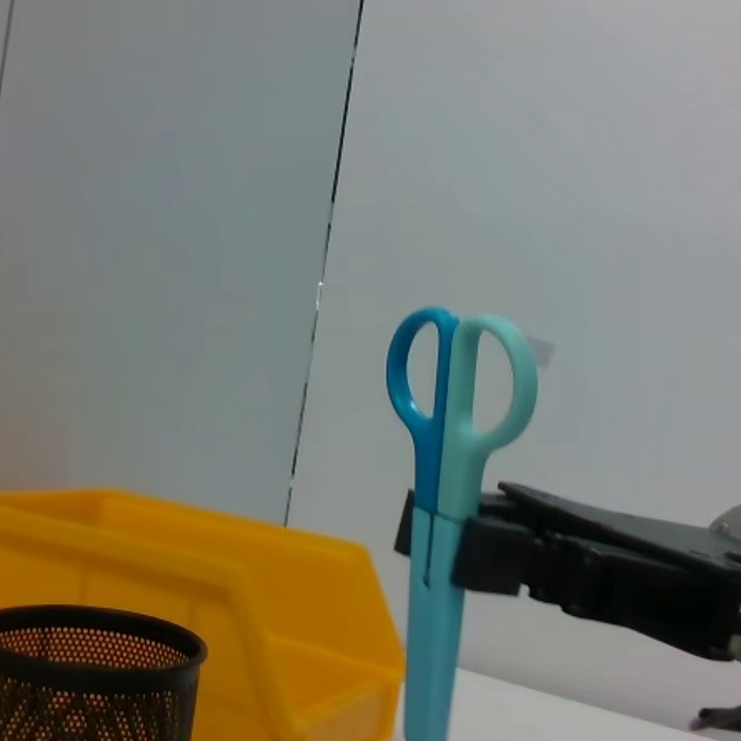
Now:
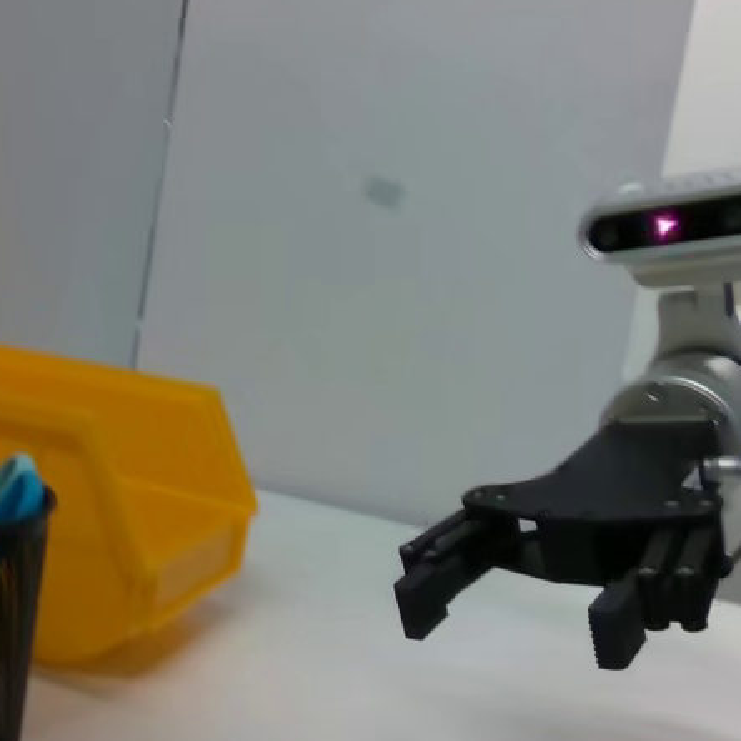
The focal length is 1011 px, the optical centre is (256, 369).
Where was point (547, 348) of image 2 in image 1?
[716, 514]
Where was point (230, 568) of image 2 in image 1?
[379, 734]
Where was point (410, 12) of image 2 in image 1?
[558, 182]
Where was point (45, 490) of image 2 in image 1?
[197, 641]
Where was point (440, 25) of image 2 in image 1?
[589, 194]
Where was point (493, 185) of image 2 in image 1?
[650, 346]
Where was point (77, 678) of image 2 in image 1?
out of view
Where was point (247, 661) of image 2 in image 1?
out of view
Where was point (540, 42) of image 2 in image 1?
[693, 207]
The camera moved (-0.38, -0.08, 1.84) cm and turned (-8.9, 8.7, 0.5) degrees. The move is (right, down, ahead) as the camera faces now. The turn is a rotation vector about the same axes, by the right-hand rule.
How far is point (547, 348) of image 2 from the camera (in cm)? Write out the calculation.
In image 1: (716, 514)
Lens distortion: small
With the camera's turn undone = (716, 514) rotated by (8.9, -8.7, -0.5) degrees = (538, 349)
Shift in x = 538 - 547 = -9 px, too small to triangulate
Estimated depth ≈ 79.3 cm
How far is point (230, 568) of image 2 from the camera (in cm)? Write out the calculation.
In image 1: (379, 734)
Lens distortion: small
With the camera's turn undone = (379, 734) rotated by (8.9, -8.7, -0.5) degrees = (225, 562)
Shift in y = 562 - 568 = -6 px, too small to triangulate
Estimated depth ≈ 52.8 cm
